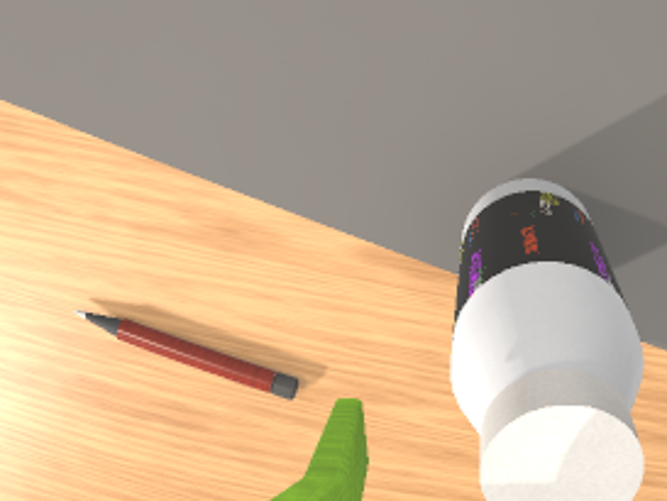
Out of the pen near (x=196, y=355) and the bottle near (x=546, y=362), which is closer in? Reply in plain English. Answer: Comparing the pen near (x=196, y=355) and the bottle near (x=546, y=362), the smaller distance from the camera belongs to the bottle.
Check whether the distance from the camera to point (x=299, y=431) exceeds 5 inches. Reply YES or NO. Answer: YES
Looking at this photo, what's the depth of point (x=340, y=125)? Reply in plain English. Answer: Measured from the camera, point (x=340, y=125) is 9 inches away.
